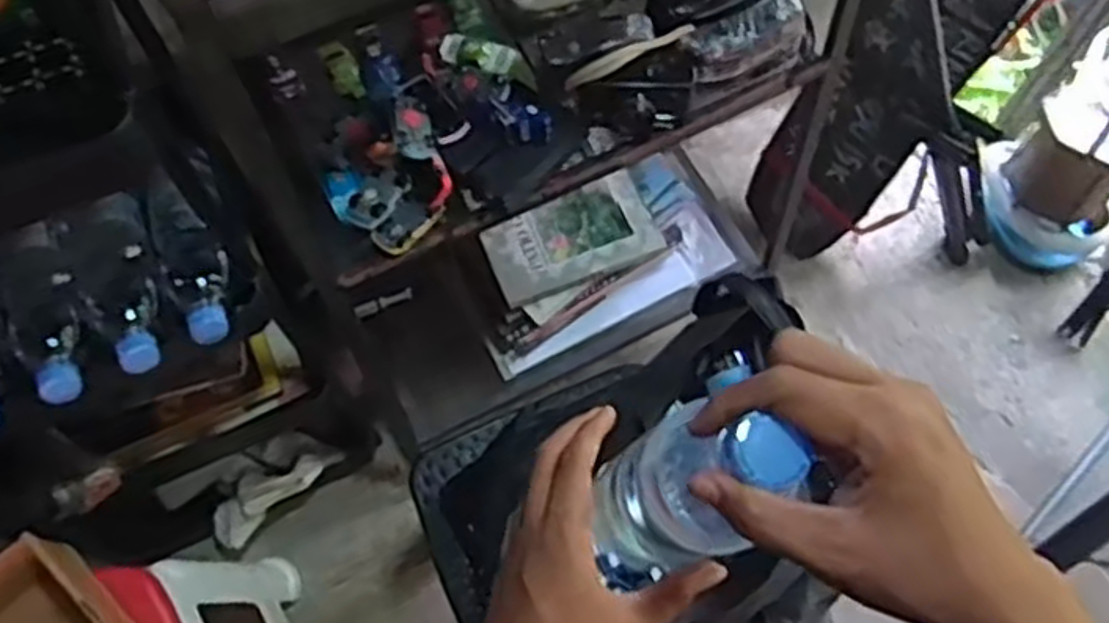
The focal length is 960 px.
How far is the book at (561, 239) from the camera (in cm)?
132.5
